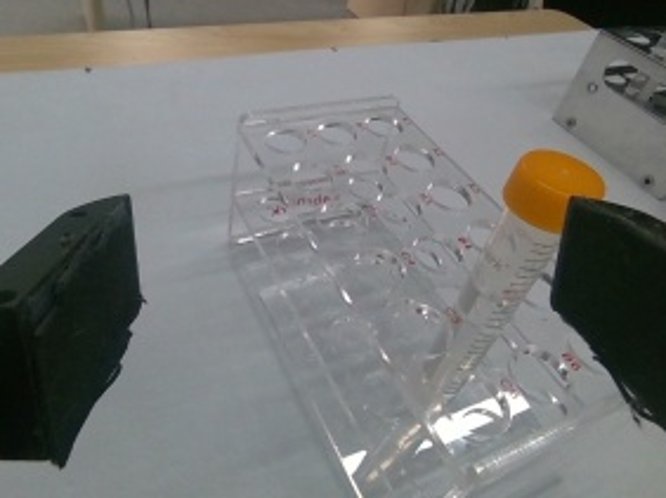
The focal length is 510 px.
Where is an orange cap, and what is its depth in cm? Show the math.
Pixel: (551, 175)
Edges: (520, 218), (577, 161)
Size in the image = √((577 − 520)² + (218 − 161)²) = 81 px
Real size ≈ 2.0 cm
Depth = focal length × real size / size in the image = 510 × 2.0 / 81 = 12.6 cm
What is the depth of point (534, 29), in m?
0.595
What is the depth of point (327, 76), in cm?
39.9
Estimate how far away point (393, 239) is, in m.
0.176
